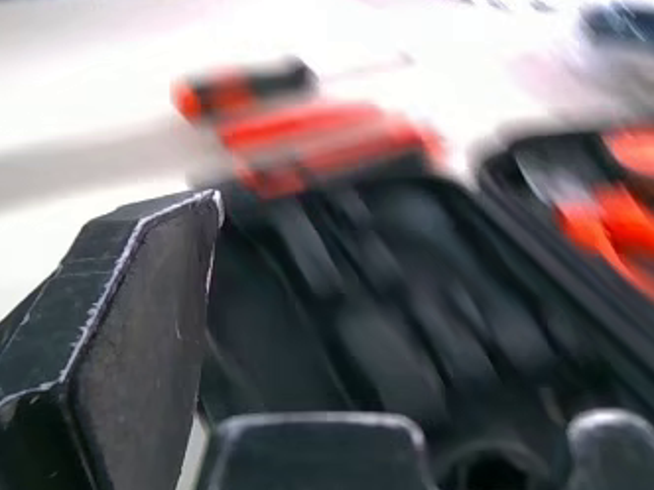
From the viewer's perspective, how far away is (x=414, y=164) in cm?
37.8

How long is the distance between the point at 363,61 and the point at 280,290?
29.0 centimetres

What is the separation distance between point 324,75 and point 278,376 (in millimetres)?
315

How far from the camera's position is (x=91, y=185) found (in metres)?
0.41

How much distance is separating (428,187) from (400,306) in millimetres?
84

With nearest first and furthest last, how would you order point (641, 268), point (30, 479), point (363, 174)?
point (30, 479) < point (641, 268) < point (363, 174)

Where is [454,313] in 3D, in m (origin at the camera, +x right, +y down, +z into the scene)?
(0.048, 0.026, 0.289)

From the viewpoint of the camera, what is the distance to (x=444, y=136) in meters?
0.46

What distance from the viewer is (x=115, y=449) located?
67mm

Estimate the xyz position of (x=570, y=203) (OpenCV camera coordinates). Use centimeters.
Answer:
(11.2, -1.9, 34.7)

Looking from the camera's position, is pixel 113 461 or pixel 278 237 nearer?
pixel 113 461

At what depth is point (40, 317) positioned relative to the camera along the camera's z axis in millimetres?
66

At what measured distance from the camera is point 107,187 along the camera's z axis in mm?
411

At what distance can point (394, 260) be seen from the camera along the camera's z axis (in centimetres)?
31.9

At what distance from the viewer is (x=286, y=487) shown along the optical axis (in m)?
0.05

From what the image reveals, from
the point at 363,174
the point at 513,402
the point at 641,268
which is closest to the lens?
the point at 513,402

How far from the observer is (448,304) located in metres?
0.29

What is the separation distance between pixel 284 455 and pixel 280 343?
0.24 metres

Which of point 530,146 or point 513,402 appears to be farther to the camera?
point 530,146

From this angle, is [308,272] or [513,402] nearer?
[513,402]

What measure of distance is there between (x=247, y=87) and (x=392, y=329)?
257mm

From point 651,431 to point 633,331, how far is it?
0.23 meters

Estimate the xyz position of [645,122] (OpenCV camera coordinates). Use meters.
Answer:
(0.172, -0.066, 0.402)
